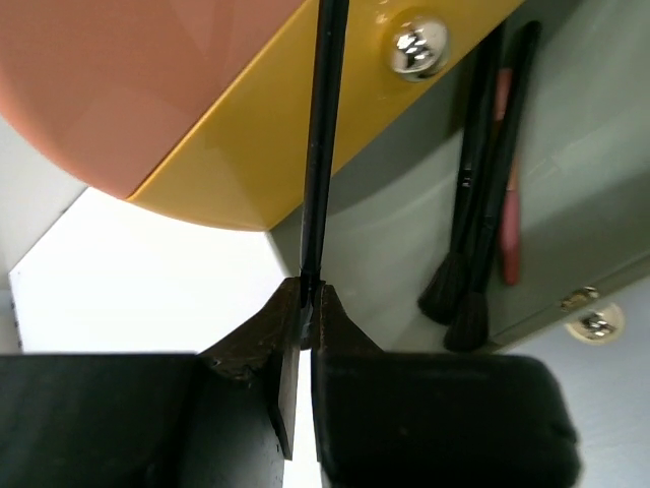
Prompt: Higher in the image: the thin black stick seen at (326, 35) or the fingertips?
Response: The thin black stick seen at (326, 35)

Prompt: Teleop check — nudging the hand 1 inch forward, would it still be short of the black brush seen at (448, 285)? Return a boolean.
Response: True

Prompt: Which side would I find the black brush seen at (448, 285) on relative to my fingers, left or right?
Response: right

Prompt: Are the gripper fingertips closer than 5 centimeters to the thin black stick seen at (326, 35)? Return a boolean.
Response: False

